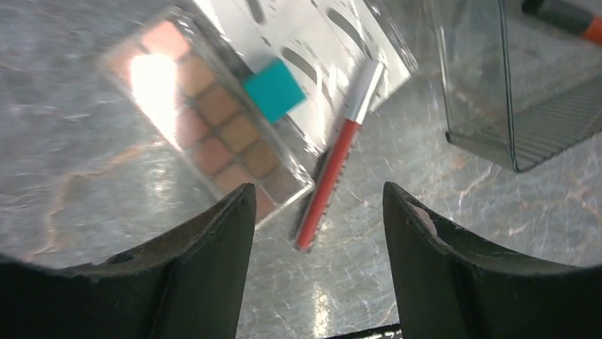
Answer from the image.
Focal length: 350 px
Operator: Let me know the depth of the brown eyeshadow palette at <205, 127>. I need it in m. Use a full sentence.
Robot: The brown eyeshadow palette at <205, 127> appears at a camera distance of 0.20 m.
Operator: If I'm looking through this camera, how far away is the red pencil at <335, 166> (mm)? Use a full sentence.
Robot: The range from the camera to the red pencil at <335, 166> is 220 mm.
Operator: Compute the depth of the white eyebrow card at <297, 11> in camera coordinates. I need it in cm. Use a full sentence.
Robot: From the lens, the white eyebrow card at <297, 11> is about 20 cm away.
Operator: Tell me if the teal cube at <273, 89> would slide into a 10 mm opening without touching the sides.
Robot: no
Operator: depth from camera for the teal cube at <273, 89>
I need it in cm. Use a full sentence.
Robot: The camera sees the teal cube at <273, 89> at a depth of 18 cm.
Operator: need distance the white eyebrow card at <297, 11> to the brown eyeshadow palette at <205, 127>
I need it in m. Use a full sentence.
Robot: A string stretched from the white eyebrow card at <297, 11> to the brown eyeshadow palette at <205, 127> would measure 0.09 m.
